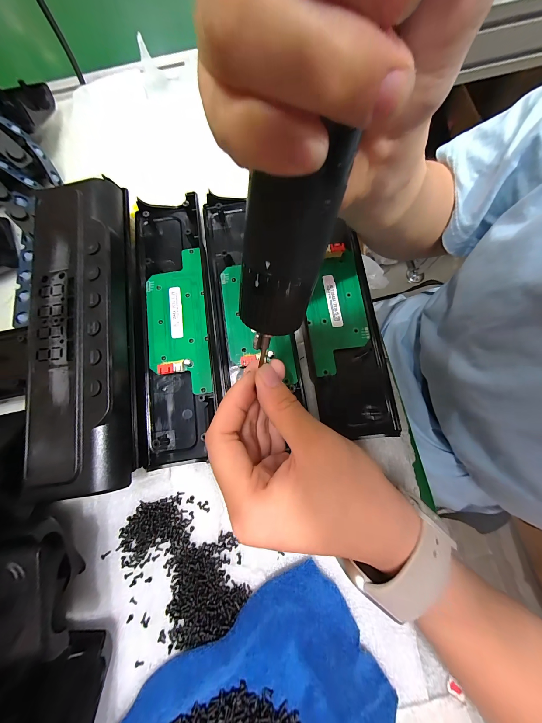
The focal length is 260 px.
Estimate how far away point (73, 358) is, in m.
0.182
